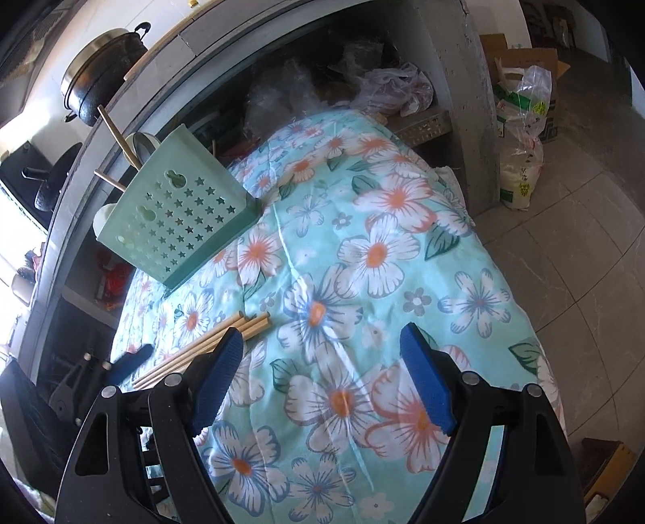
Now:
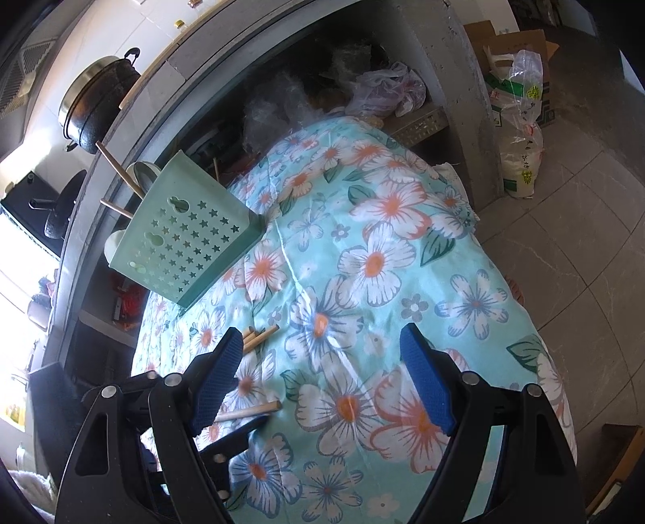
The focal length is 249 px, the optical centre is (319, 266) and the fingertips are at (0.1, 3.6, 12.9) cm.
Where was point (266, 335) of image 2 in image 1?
[256, 321]
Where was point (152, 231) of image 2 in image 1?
[145, 205]
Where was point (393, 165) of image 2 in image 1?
[399, 160]
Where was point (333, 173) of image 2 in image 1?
[337, 162]
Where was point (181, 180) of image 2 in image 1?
[181, 153]
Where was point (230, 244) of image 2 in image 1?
[224, 224]
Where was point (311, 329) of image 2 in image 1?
[306, 317]
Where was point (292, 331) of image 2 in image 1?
[285, 319]
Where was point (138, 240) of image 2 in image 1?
[129, 213]
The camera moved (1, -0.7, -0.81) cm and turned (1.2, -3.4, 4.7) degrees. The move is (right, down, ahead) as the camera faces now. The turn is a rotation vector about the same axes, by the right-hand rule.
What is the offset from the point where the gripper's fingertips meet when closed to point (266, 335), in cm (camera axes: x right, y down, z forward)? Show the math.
Same point in image 1: (256, 321)
Lens distortion: too large to triangulate
Depth ≈ 19.6 cm
Right of the camera ≈ -4.4 cm
Down from the camera ≈ 5.7 cm
Offset = (right, down, depth) - fingertips = (-4.4, 5.7, 19.6) - (0.1, 3.6, 12.9) = (-4.5, 2.1, 6.7) cm
If I closed now, would that point be between the fingertips? no
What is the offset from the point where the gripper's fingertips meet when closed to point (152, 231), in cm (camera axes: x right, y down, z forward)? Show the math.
Same point in image 1: (145, 205)
Lens distortion: too large to triangulate
Depth ≈ 24.4 cm
Right of the camera ≈ -19.7 cm
Down from the camera ≈ -4.1 cm
Offset = (right, down, depth) - fingertips = (-19.7, -4.1, 24.4) - (0.1, 3.6, 12.9) = (-19.8, -7.7, 11.5) cm
If I closed now, would that point be between the fingertips? no
